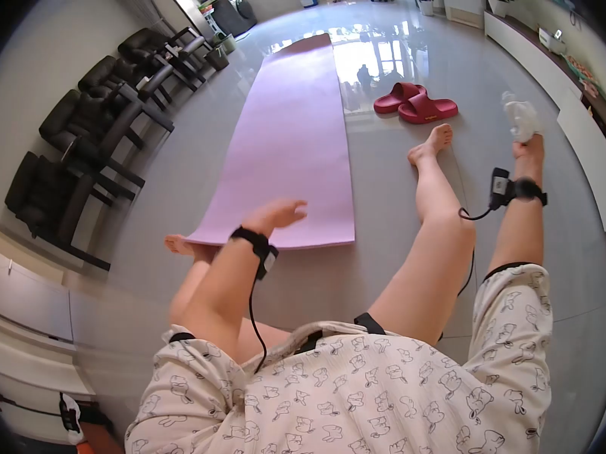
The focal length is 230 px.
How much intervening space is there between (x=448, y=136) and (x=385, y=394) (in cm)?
80.1

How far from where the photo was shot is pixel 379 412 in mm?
171

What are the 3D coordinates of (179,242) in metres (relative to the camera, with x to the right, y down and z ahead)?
(-0.466, 0.055, 0.788)

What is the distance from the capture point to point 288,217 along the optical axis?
0.444 meters

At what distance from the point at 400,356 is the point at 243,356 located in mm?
362

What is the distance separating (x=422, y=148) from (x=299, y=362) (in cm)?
72.0

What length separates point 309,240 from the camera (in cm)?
64.8

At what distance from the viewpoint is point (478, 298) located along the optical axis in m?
0.236

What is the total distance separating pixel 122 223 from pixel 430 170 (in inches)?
75.14

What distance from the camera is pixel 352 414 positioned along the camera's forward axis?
18.1 cm

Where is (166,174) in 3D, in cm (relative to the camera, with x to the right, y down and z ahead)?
(-98.3, -38.5, 143.3)

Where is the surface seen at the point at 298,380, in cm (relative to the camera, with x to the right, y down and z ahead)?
(-0.7, 21.2, 27.2)

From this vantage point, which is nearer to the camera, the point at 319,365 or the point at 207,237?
the point at 319,365

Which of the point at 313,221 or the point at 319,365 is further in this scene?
the point at 313,221

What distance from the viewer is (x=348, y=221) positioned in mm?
675

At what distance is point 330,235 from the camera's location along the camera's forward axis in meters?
0.647

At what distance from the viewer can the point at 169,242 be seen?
2.627 feet

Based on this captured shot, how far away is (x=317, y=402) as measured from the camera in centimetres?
23.1

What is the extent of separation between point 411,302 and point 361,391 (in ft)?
0.772

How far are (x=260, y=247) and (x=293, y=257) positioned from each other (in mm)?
285
